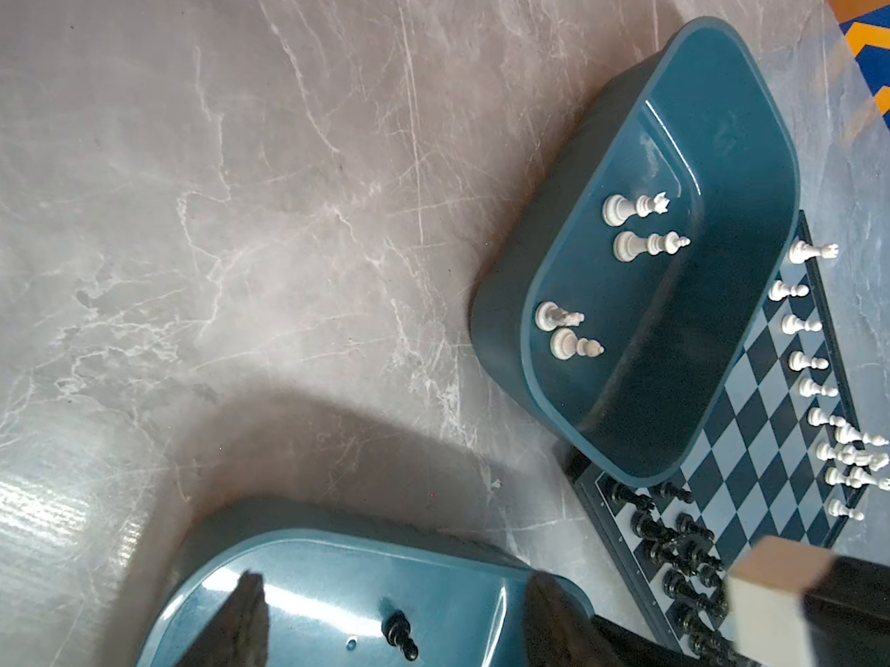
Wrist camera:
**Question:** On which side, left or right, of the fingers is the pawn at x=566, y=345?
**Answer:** right

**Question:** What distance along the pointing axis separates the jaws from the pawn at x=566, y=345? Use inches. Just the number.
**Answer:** 8.4

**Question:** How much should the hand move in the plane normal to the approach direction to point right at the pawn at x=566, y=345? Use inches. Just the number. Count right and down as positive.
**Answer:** 4.5, 2.4

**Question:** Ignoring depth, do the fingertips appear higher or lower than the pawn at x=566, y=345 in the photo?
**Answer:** lower

